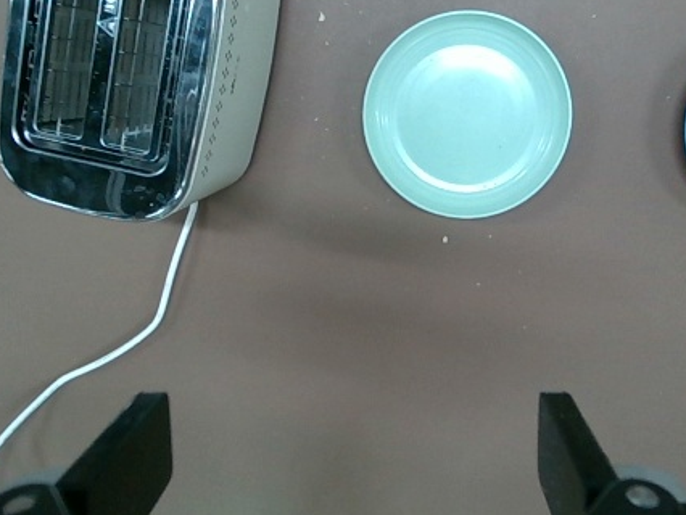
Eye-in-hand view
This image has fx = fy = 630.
The distance between the lens and the toaster is 47.2 centimetres.
To point straight at the toaster, the robot's hand shifts in its camera picture up.
Compared with the jaws, the toaster is off to the left.
